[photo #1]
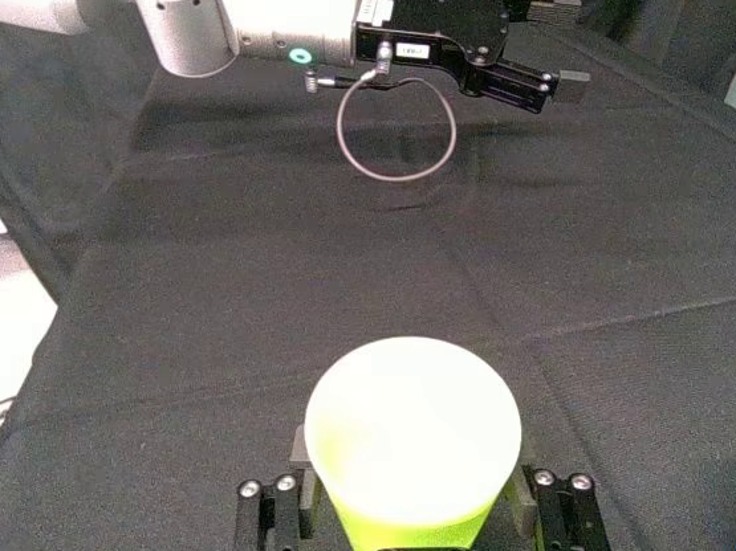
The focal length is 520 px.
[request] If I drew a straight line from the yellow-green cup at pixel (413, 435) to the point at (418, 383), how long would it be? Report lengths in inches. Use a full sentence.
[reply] distance from the yellow-green cup at pixel (413, 435) to the point at (418, 383) is roughly 0.7 inches
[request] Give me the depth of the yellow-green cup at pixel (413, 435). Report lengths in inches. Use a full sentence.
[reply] Seen from the camera, the yellow-green cup at pixel (413, 435) lies at a depth of 7.0 inches.
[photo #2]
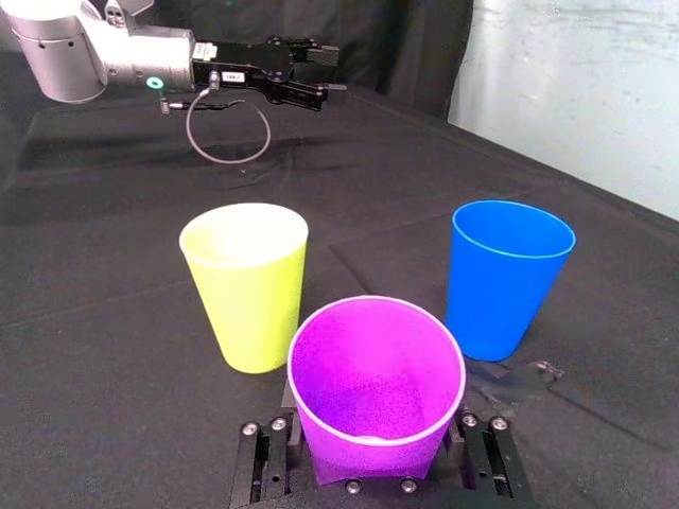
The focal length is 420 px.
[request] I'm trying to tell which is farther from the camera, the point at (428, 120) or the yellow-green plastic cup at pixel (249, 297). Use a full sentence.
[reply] Seen from the camera, of the point at (428, 120) and the yellow-green plastic cup at pixel (249, 297) the further one is the point at (428, 120).
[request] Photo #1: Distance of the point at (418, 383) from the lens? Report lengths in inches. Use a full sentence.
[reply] The range from the camera to the point at (418, 383) is 6.9 inches.
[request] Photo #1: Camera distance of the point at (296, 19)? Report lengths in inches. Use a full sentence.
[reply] The photo places the point at (296, 19) at a depth of 12.8 inches.
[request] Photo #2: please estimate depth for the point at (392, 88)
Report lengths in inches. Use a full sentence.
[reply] The z-distance from the camera to the point at (392, 88) is 37.0 inches.
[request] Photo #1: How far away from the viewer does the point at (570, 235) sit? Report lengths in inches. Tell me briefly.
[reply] The depth of the point at (570, 235) is 14.2 inches.
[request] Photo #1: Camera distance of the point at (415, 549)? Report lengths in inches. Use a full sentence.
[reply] The photo places the point at (415, 549) at a depth of 4.6 inches.
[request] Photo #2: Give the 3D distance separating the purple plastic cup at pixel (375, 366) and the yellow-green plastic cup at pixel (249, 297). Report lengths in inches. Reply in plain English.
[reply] Straight-line distance, the purple plastic cup at pixel (375, 366) to the yellow-green plastic cup at pixel (249, 297): 2.6 inches.
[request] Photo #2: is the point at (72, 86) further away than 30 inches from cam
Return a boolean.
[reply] False
